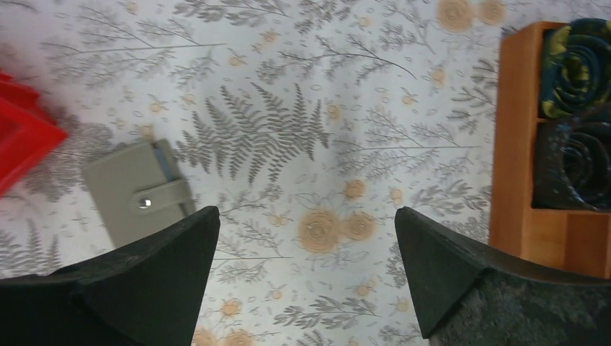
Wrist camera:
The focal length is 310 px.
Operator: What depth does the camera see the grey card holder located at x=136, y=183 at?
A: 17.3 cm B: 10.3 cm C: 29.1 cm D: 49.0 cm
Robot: C: 29.1 cm
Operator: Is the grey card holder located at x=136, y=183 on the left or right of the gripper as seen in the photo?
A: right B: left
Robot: B: left
